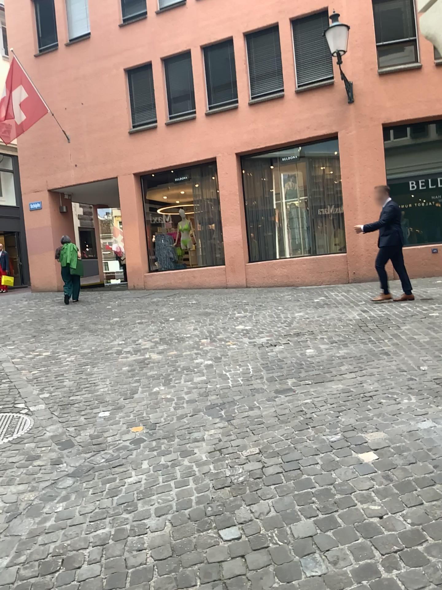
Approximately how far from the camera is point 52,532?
238 centimetres

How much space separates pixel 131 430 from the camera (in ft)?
11.5

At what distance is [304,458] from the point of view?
2678 mm

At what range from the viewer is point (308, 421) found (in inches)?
126

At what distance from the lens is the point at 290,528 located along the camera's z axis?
2.12 meters

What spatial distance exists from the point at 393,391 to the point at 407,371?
572 millimetres

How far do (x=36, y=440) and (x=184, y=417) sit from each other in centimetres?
106

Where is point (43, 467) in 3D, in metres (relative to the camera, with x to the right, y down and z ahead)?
(-1.11, 1.12, 3.08)

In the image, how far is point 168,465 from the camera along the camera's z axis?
287 cm

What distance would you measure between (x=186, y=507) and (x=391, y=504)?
3.14 ft

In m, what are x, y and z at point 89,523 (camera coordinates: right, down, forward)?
(-0.64, 1.15, 2.41)

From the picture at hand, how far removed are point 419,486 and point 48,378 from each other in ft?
12.5

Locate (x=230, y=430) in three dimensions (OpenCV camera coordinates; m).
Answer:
(0.07, 0.94, 3.25)

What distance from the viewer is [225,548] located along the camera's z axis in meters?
2.06

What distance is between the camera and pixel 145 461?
298 centimetres

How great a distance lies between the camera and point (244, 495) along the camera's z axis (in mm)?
2414
